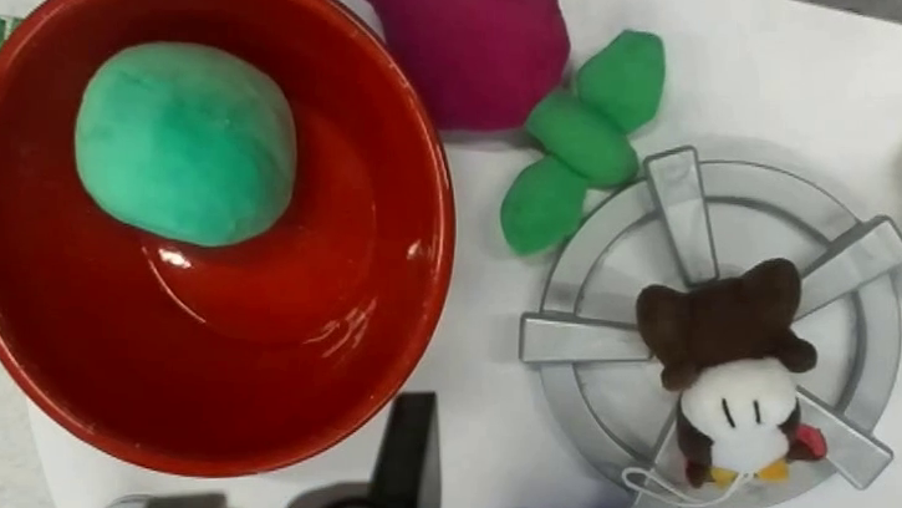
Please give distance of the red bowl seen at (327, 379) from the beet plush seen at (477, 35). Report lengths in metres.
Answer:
0.14 metres.
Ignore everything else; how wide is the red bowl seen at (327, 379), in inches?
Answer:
6 inches.
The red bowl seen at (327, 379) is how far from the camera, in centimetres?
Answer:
35 centimetres.
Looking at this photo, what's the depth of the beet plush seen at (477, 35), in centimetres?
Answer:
33 centimetres.
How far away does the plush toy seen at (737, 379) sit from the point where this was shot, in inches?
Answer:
12 inches.
